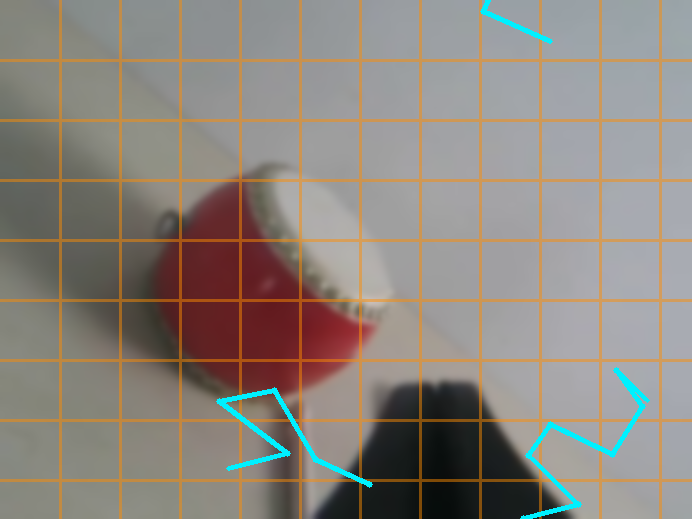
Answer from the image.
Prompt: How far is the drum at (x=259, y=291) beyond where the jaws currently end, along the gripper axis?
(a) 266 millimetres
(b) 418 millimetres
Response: a

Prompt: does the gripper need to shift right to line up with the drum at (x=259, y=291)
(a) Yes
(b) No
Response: b

